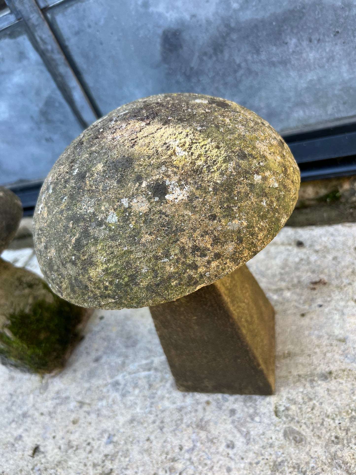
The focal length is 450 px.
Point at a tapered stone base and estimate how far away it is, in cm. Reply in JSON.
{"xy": [220, 337], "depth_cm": 103.7}
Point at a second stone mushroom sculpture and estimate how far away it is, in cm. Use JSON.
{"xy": [174, 231], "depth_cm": 75.4}
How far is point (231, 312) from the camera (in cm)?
100.1
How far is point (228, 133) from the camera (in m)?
0.809
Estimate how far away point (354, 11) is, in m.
1.294
